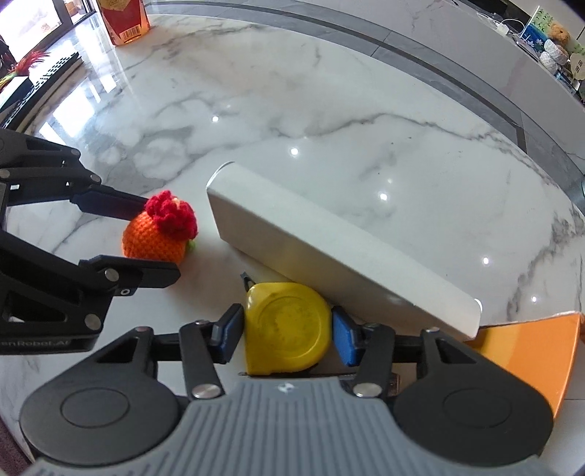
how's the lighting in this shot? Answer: it's brightly lit, with small shiny reflections of lights on the tabletop.
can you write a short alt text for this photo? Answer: a black robot gripper reaches toward small objects and a long white box on a marble-patterned table.
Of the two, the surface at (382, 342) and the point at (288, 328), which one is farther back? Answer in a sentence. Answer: Comparing the point at (288, 328) and the surface at (382, 342), the more distant object is the point at (288, 328).
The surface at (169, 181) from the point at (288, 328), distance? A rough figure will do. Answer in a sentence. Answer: Measured point to point, the surface at (169, 181) and the point at (288, 328) are 14cm apart.
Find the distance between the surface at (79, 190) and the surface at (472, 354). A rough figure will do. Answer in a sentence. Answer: The direct distance between the surface at (79, 190) and the surface at (472, 354) works out to 19cm.
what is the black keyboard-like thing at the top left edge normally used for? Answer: typing, if it's a keyboard
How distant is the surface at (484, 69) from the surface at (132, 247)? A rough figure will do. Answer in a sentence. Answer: The surface at (132, 247) and the surface at (484, 69) sit about 152cm from each other.
